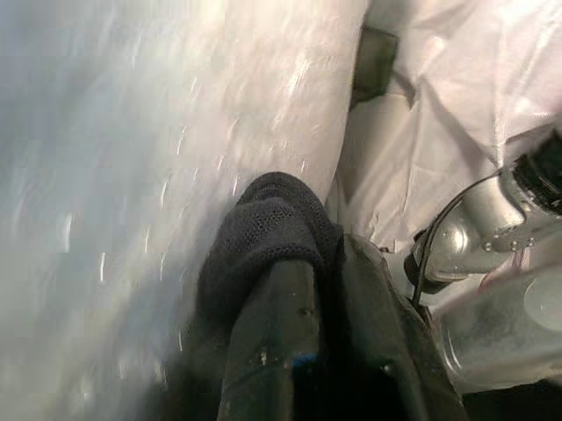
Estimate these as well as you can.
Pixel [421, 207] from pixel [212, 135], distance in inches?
It comes to 17.3 inches.

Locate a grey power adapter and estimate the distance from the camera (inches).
There isn't a grey power adapter in this view.

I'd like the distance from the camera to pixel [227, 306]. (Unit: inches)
Roughly 3.2 inches.

